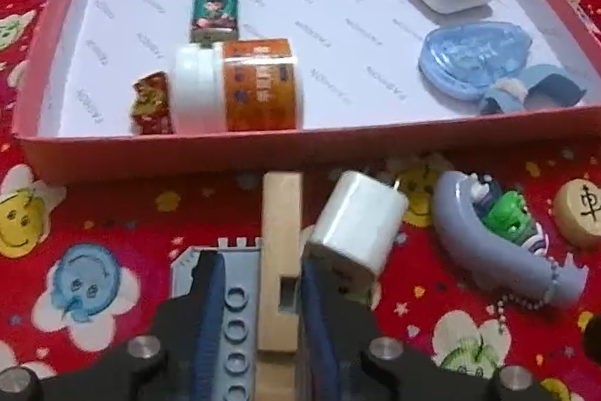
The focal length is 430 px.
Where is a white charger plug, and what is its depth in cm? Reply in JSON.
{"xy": [357, 230], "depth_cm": 12.6}
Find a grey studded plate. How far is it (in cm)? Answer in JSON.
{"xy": [234, 334], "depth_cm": 11.8}
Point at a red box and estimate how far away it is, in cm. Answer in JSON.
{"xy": [311, 159], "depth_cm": 15.5}
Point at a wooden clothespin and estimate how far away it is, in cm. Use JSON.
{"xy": [280, 237], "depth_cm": 12.4}
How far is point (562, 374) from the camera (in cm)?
11.7
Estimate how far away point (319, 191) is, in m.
0.16
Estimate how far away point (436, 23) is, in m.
0.22
